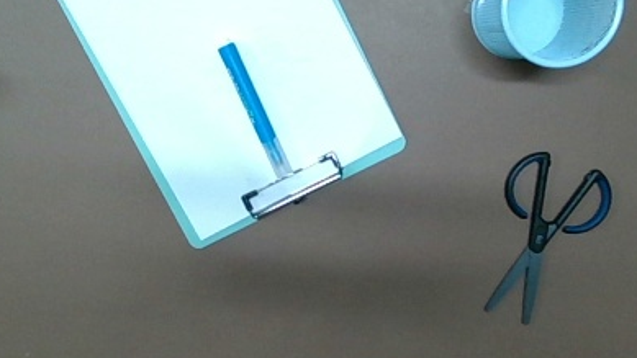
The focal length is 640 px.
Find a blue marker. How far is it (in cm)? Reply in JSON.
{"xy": [230, 53], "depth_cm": 55.3}
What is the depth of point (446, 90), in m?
0.568
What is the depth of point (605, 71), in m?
0.561
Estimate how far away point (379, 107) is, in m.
0.570
